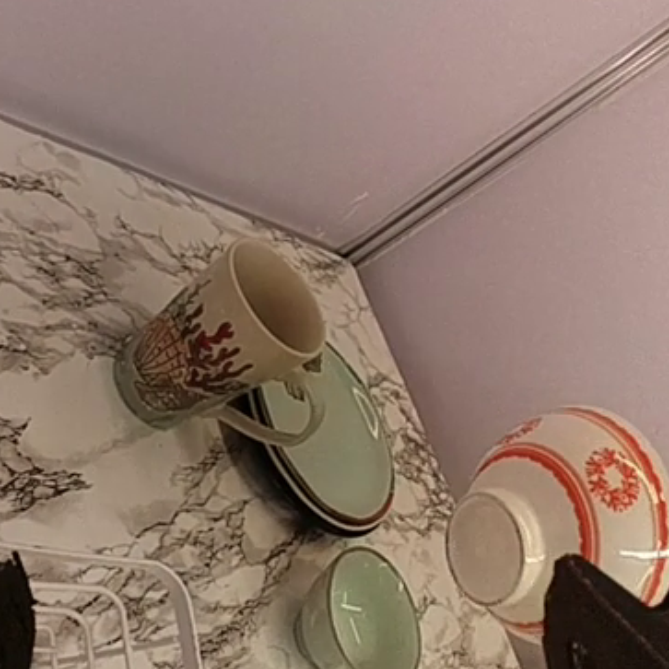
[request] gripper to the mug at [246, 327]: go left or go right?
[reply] Should be left.
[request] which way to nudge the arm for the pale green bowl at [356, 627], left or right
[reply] Right, as far as I can tell.
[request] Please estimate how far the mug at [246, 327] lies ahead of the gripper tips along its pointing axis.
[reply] Around 266 mm to go.
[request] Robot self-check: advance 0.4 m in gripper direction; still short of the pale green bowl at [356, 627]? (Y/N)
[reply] N
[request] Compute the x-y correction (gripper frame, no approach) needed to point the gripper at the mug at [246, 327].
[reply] It's 23 mm left and 95 mm down.
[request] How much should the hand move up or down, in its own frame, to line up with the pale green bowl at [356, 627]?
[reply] Move the gripper 357 mm down.
